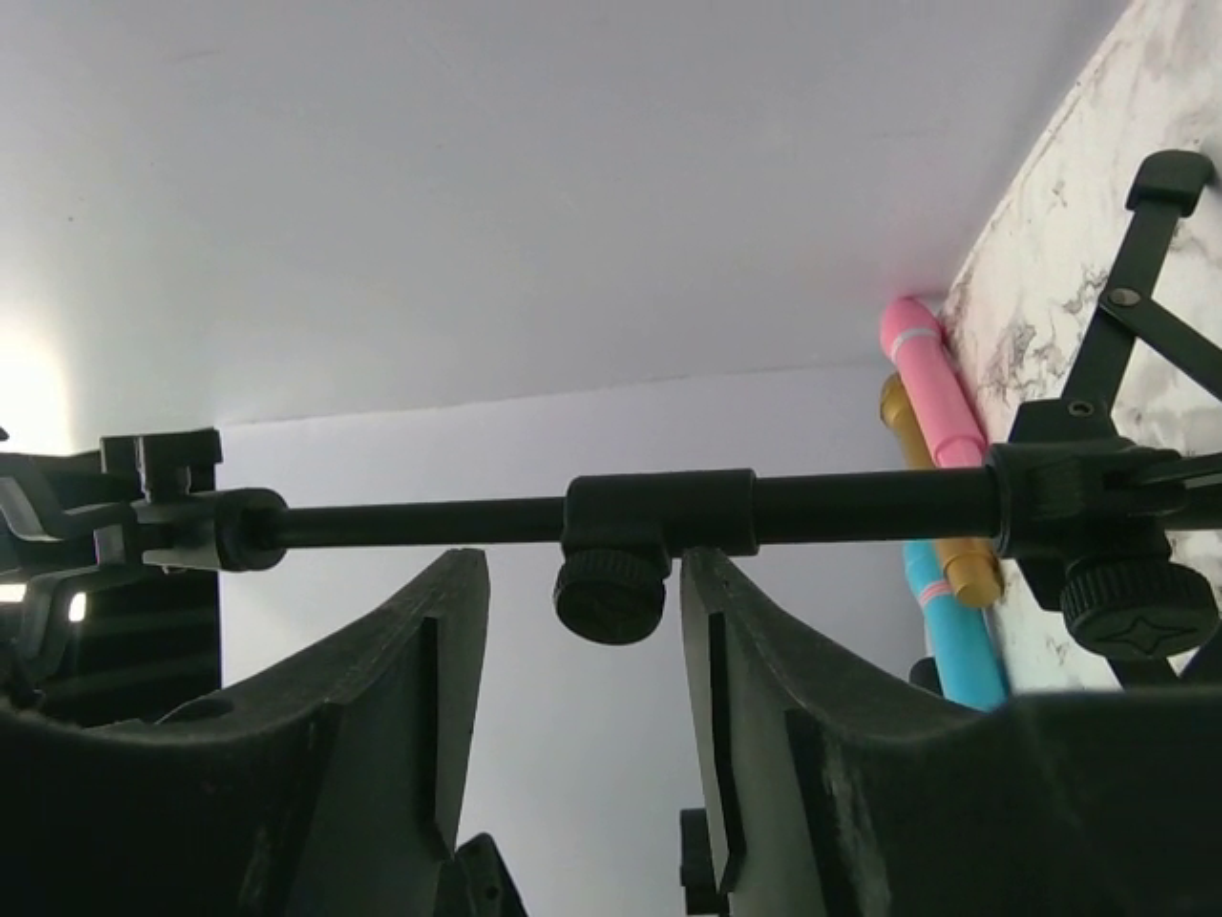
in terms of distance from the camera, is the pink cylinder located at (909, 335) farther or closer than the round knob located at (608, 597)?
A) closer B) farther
B) farther
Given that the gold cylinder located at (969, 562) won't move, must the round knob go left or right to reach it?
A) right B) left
A) right
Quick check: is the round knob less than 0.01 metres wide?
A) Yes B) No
B) No
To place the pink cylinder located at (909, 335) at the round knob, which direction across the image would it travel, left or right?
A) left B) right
A) left
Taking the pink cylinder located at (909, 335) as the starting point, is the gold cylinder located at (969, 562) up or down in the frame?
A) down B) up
A) down
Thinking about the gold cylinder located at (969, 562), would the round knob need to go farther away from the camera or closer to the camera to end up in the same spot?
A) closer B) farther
B) farther
